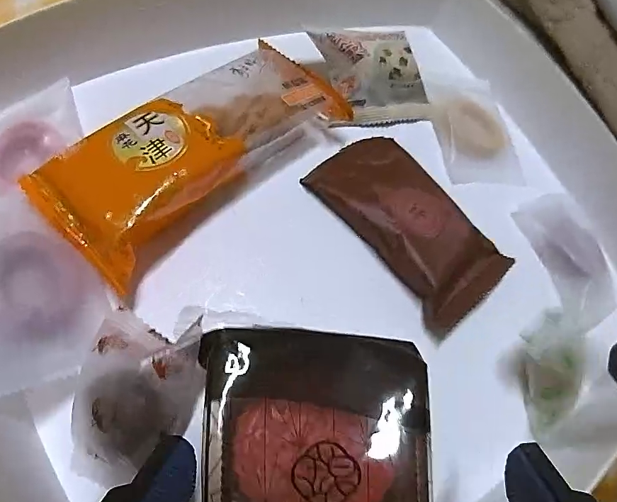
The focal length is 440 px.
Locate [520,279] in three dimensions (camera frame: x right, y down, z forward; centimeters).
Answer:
(9.3, 1.0, 18.0)

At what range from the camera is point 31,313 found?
122 millimetres

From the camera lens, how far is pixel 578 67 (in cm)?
35.7

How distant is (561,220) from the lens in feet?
0.686

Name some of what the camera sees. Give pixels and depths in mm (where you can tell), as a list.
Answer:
- red emblem (320, 454)
- orange packet (150, 171)
- brown packet (412, 220)
- white tray (516, 72): 236 mm

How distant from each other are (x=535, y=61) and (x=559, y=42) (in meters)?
0.218

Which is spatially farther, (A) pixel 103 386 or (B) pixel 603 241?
(B) pixel 603 241

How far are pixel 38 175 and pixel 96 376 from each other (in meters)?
0.078

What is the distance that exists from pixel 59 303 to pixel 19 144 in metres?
0.076

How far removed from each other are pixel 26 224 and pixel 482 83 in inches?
9.88

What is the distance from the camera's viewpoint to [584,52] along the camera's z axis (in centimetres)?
34.4

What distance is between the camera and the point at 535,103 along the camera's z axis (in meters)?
0.233

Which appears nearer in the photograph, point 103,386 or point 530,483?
point 530,483

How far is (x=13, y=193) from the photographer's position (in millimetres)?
141

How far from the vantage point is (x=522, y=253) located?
0.615ft

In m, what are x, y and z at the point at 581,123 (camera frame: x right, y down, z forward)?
(0.152, -0.080, 0.212)

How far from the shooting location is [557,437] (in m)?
0.147

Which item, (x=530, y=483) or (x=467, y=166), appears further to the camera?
(x=467, y=166)
